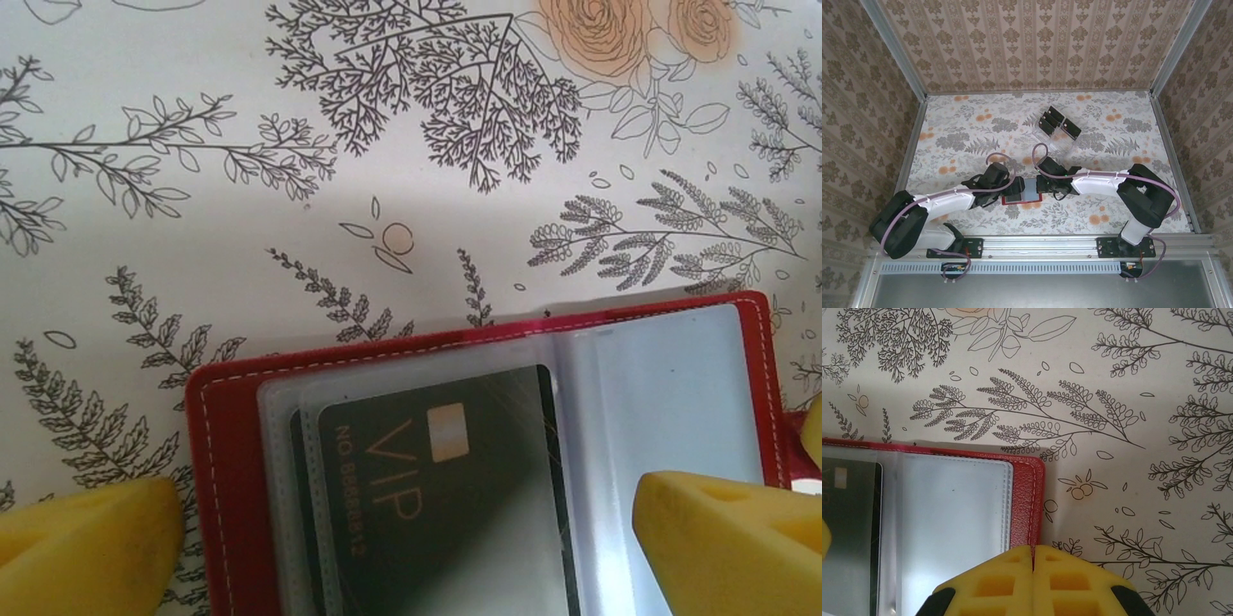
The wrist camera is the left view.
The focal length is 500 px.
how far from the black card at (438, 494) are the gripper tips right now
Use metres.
approx 0.010 m
